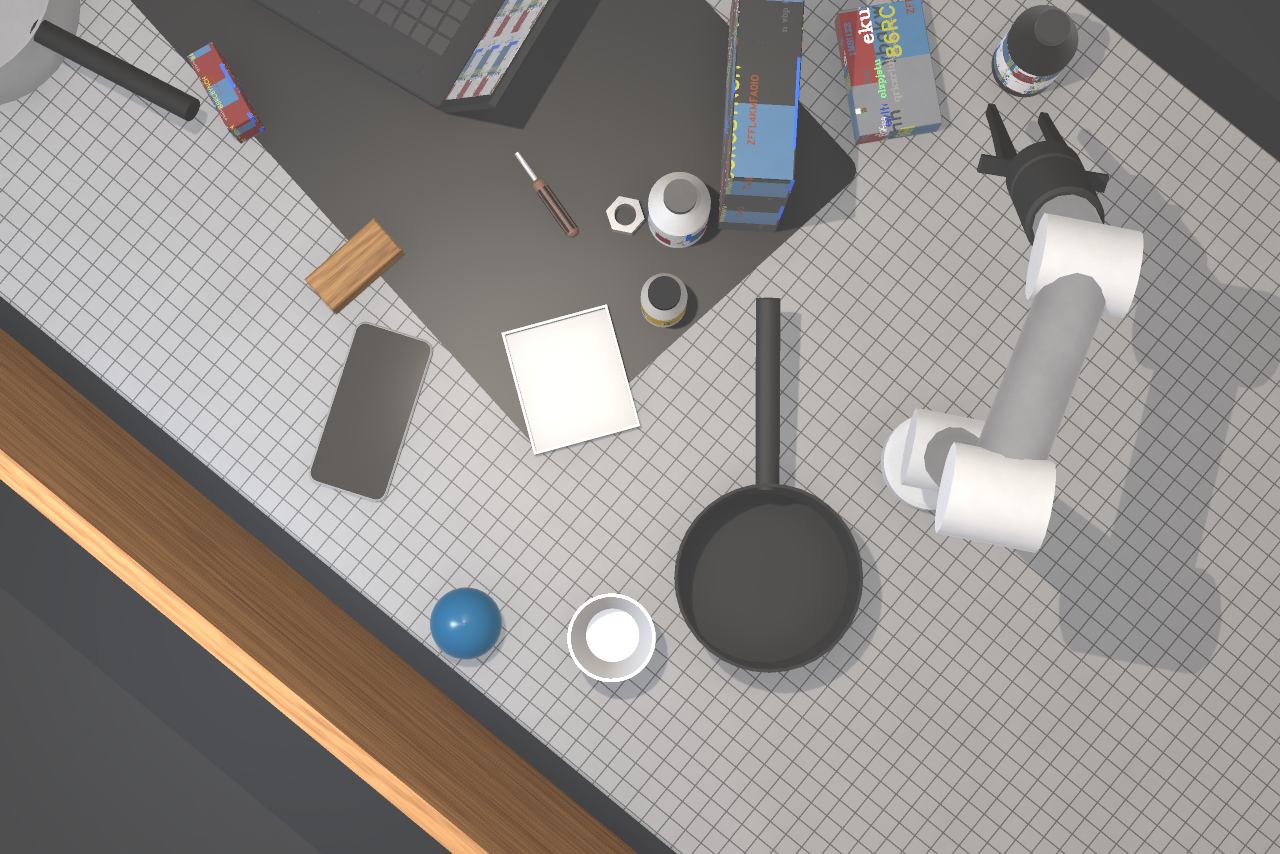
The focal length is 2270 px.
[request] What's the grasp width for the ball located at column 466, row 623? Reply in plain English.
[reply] 0.06 meters wide.
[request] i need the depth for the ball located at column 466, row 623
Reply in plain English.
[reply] I'd estimate 2.07 meters.
